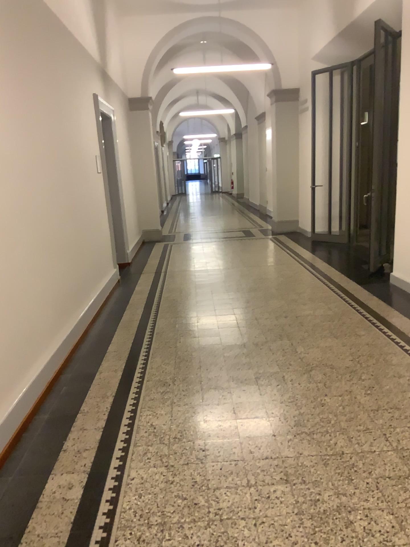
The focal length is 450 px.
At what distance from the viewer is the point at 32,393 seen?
2.90m

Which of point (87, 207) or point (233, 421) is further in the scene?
point (87, 207)

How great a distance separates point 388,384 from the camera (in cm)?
305

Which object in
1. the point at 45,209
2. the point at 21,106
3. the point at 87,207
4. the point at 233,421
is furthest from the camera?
the point at 87,207

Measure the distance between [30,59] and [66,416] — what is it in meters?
2.63

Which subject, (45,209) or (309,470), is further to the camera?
(45,209)

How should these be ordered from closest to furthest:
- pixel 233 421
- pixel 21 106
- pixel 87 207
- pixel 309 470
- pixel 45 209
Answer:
pixel 309 470
pixel 233 421
pixel 21 106
pixel 45 209
pixel 87 207

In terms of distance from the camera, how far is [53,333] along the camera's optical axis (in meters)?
3.56

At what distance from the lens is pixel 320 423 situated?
265 centimetres

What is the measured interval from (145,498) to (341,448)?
1.06 metres

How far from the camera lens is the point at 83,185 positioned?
4.86m

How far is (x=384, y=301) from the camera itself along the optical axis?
4770mm

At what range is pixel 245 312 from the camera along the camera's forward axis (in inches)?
186

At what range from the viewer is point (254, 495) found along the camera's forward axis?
211 centimetres

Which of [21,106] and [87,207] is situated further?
[87,207]

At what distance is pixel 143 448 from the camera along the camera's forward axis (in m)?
2.51

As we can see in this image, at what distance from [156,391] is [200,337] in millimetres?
1016

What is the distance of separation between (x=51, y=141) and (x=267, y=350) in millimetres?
2524

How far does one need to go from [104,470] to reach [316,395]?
142 centimetres

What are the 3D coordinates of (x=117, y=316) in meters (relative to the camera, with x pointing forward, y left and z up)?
(4.84, 0.93, -0.52)

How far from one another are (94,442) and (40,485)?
40cm

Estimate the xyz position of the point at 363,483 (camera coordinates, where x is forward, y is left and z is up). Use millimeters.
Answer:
(2150, -757, -1025)

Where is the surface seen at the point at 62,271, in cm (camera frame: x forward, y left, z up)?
(388, 122, -3)
